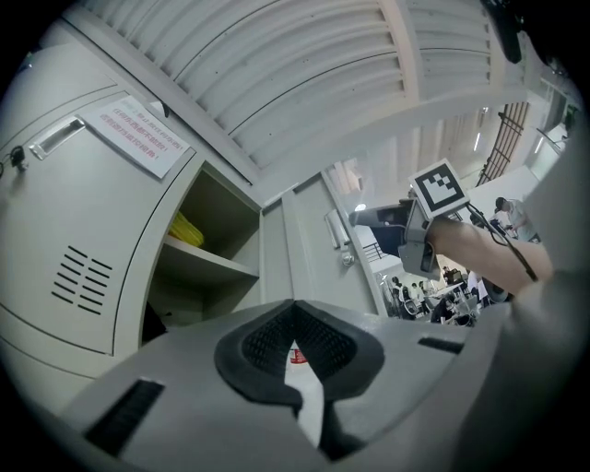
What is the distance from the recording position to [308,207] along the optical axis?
0.411m

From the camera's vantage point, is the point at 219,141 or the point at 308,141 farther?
the point at 308,141

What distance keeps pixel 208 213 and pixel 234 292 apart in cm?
29.4

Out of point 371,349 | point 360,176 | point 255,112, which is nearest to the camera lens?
point 371,349

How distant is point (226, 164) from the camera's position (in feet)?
3.764

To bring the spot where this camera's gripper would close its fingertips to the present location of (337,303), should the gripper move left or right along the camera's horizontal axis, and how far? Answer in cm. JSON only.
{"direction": "right", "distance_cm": 8.0}

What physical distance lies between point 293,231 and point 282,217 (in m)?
0.083

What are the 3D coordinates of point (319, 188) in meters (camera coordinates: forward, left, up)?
(0.423, -0.083, 0.140)

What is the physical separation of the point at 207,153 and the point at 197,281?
1073 millimetres

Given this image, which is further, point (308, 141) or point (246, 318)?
point (308, 141)

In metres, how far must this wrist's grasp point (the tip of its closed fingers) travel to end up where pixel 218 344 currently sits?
0.074

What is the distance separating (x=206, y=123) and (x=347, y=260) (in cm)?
140.5

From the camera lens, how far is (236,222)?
1.709ft

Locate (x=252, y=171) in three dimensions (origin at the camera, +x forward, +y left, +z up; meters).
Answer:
(1.319, 0.415, 0.621)

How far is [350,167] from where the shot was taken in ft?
13.041

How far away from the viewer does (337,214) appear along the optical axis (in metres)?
0.346

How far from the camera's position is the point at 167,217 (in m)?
0.187

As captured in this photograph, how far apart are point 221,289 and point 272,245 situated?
278 millimetres

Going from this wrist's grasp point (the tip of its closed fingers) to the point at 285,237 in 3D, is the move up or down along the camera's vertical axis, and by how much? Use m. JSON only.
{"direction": "up", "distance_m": 0.041}

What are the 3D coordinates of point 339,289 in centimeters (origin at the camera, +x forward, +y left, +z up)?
(26.4, -9.5, -11.4)

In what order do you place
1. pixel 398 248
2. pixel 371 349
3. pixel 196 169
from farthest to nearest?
pixel 196 169, pixel 398 248, pixel 371 349

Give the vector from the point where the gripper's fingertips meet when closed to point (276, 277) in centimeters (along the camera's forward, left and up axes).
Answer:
(23.8, 5.2, -6.0)

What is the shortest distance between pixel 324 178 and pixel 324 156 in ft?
3.084

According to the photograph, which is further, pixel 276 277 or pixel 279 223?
pixel 279 223

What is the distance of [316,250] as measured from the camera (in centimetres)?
33.2

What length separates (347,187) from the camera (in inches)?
181.15

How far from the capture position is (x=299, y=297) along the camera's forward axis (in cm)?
28.7
